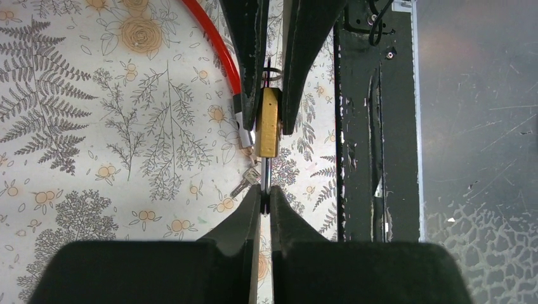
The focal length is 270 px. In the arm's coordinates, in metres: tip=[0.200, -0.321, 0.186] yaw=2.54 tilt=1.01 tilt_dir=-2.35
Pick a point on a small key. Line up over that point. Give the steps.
Small key: pixel (251, 175)
Spot straight below the gripper: (227, 187)
Offset right in the image ≈ 0.027 m
Offset up in the image ≈ 0.015 m
Image right, in the arm's axes = (cos(yaw), sin(yaw)) = (cos(2.54), sin(2.54)) = (-0.824, 0.566)
Image up, in the arm's axes = (-sin(yaw), cos(yaw)) = (-0.566, -0.824)
Move = offset right × image right + offset up × image up = 0.027 × (-0.824, 0.566) + 0.015 × (-0.566, -0.824) = (-0.031, 0.003) m
New position = tip + move = (0.200, -0.321) + (-0.031, 0.003) = (0.169, -0.318) m
Distance to move = √((-0.031)² + 0.003²) = 0.031 m
Already lined up (within 0.02 m)? 0.031 ≥ 0.02, so no
